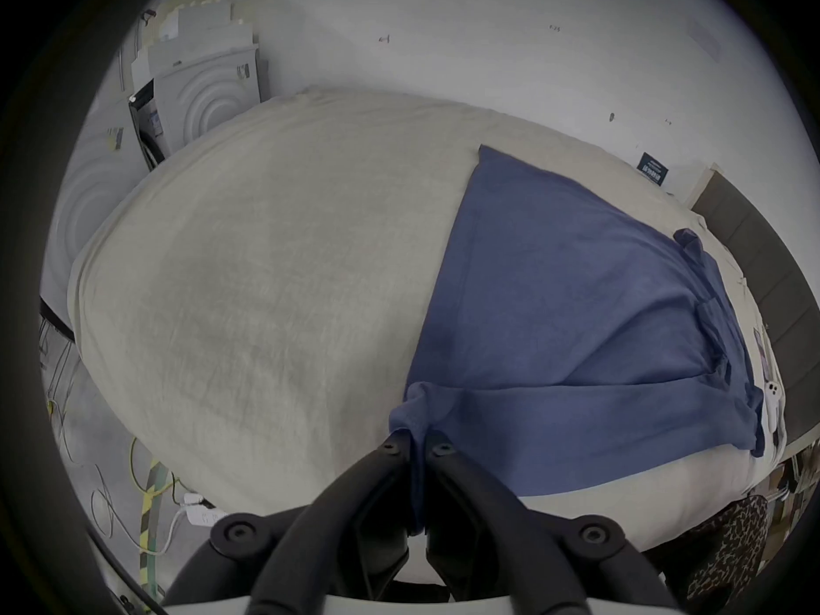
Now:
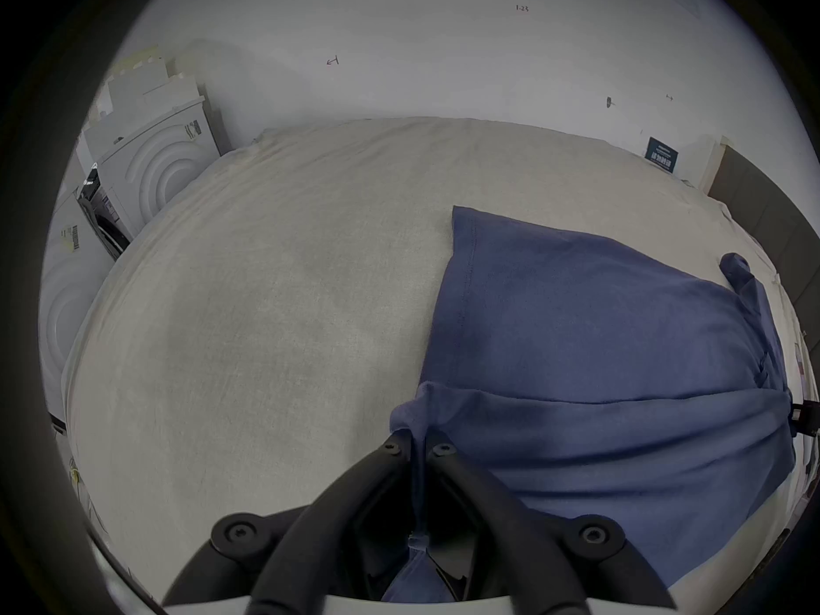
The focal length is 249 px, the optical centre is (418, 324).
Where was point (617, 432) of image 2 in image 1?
[573, 244]
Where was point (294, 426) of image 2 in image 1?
[392, 202]
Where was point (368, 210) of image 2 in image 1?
[426, 139]
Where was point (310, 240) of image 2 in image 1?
[389, 144]
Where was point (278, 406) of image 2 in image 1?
[380, 195]
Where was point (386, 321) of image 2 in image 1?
[444, 177]
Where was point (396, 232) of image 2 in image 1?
[445, 150]
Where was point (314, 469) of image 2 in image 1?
[405, 217]
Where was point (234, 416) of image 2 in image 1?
[344, 199]
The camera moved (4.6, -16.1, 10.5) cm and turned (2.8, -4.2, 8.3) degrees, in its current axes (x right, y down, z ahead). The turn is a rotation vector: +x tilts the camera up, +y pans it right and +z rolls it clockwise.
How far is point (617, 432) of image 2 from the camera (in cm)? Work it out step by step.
Match in image 1: (573, 244)
Lens distortion: too large to triangulate
Estimated depth ≈ 10.7 cm
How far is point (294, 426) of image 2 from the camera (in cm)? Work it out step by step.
Match in image 1: (392, 202)
Lens distortion: too large to triangulate
Estimated depth ≈ 12.3 cm
